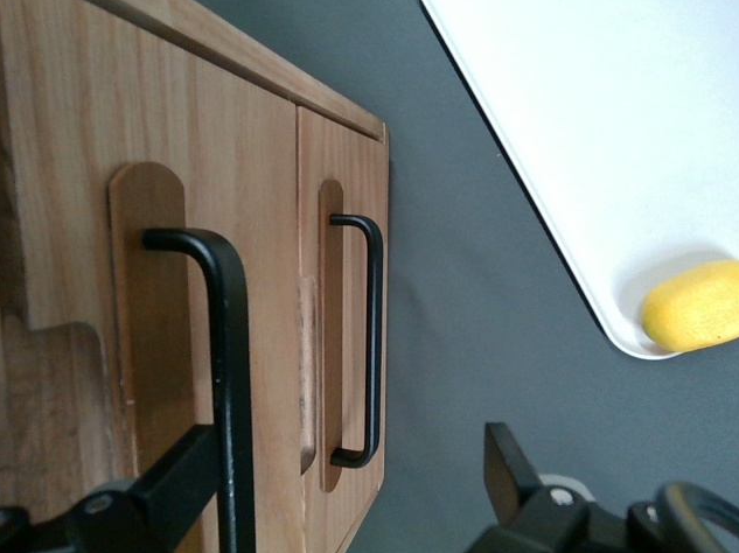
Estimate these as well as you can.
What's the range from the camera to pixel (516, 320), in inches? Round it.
15 in or so.

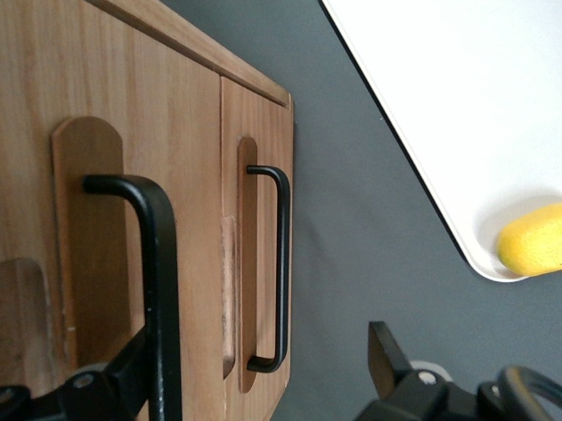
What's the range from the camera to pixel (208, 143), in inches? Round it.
9 in or so.

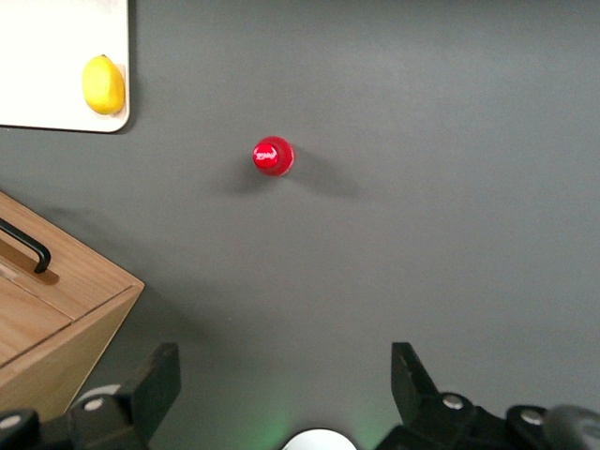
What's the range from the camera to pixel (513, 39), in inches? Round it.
21 in or so.

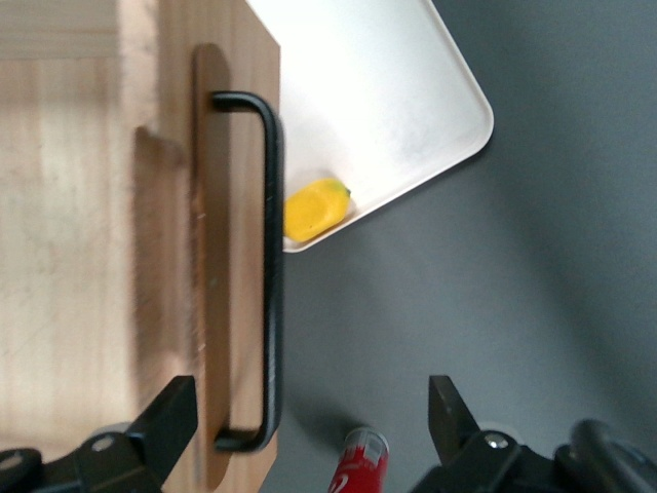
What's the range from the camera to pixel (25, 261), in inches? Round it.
10 in or so.

